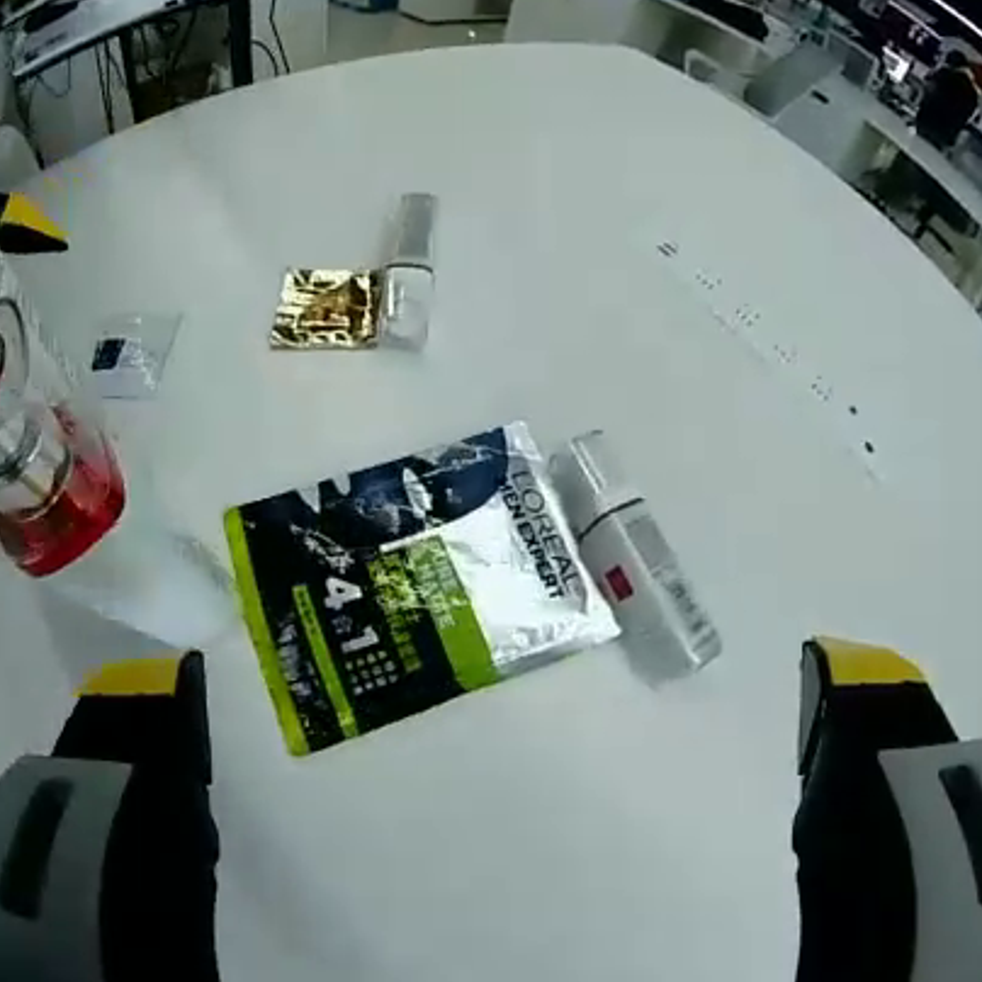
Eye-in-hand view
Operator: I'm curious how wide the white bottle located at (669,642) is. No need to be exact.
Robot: Approx. 4 centimeters
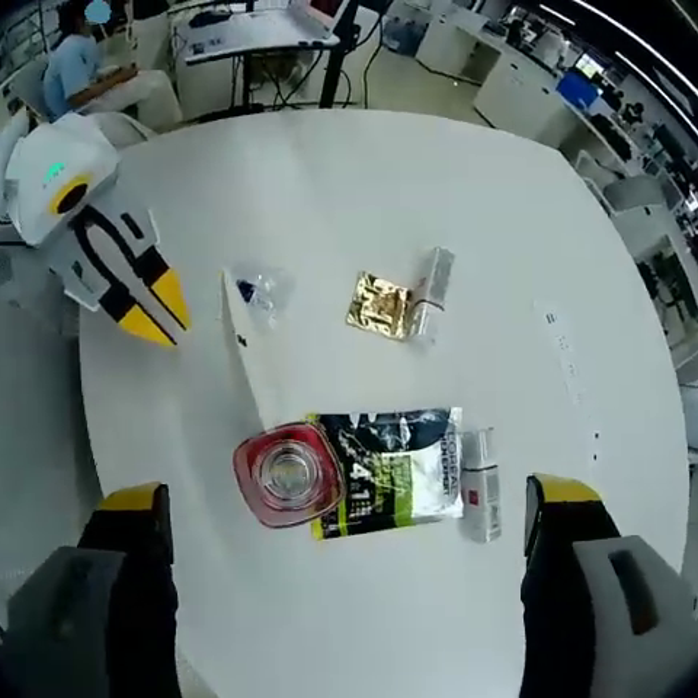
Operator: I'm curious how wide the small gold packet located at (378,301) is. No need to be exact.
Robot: Approx. 6 centimeters
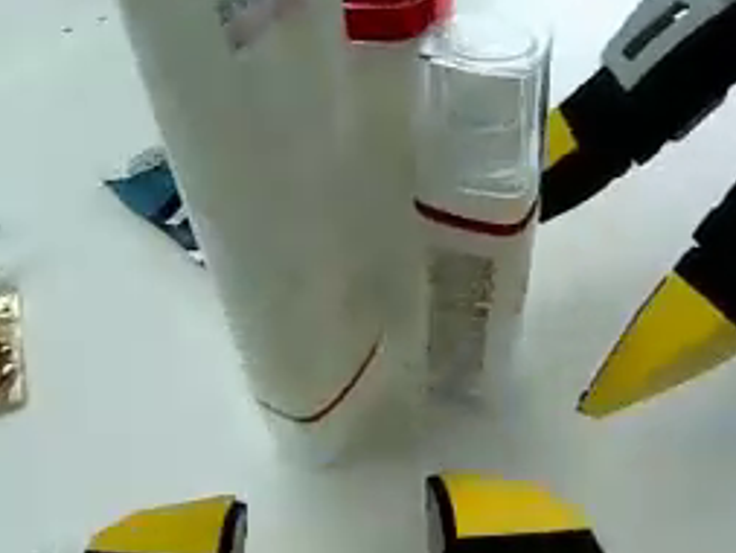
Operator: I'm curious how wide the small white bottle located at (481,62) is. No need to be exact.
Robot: Approx. 3 centimeters
